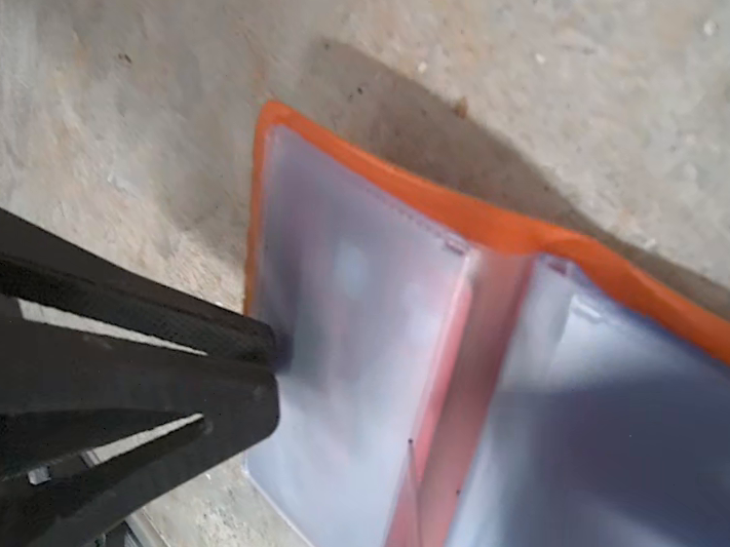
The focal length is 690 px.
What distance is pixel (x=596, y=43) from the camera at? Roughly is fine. 11 centimeters
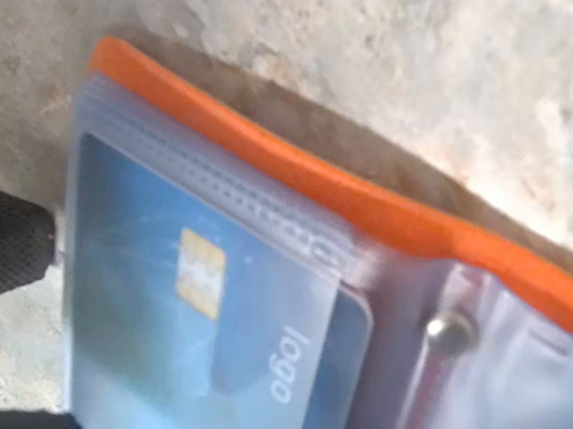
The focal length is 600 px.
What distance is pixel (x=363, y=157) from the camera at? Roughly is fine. 8 centimeters
